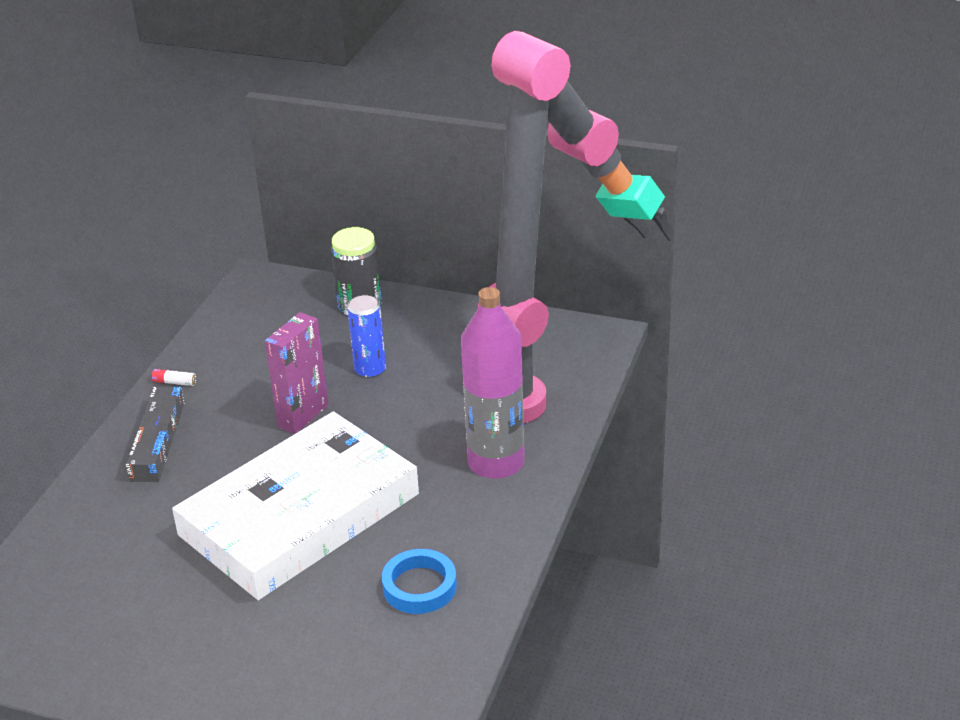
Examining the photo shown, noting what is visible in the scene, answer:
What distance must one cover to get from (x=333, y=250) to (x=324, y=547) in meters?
0.629

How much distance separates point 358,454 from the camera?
2.287 meters

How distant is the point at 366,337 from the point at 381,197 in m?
0.424

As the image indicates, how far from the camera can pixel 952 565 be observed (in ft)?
10.198

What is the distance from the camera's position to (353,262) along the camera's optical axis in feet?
8.519

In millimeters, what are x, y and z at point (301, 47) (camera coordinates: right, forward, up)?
(-595, 5076, 1042)

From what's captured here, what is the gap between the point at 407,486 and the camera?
2.265 meters

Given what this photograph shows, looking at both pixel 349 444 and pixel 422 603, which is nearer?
pixel 422 603

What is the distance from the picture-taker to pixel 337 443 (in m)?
2.310

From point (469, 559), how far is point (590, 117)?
0.689m

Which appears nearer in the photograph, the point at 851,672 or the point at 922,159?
the point at 851,672

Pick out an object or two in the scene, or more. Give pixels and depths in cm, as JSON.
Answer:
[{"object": "can", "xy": [366, 336], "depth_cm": 247.5}, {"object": "bottle", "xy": [493, 390], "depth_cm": 221.3}]

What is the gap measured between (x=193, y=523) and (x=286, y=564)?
0.504ft

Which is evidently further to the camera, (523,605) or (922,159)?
(922,159)

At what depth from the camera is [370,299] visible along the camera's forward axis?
2.476m

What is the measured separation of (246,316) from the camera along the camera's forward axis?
2.686 meters

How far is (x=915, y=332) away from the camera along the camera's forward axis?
3753 millimetres

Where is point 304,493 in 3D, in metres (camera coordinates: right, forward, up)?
(-0.256, 2.221, -0.195)
